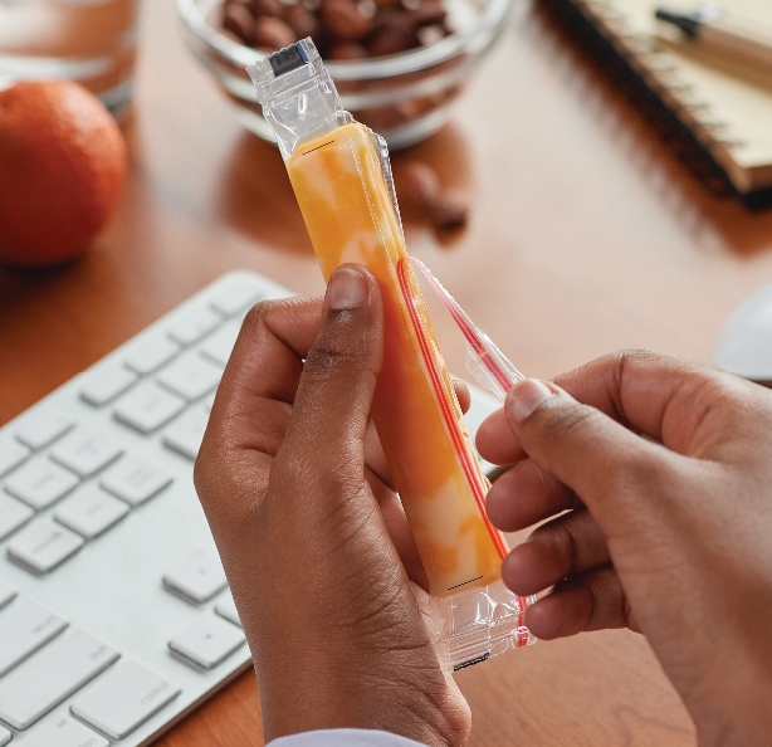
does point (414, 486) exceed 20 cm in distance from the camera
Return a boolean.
True
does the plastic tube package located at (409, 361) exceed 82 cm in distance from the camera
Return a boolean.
False
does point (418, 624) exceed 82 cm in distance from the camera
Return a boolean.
False
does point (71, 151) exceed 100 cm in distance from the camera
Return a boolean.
False
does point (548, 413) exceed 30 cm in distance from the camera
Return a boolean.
True
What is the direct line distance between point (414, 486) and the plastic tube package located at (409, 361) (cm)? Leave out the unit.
3.1
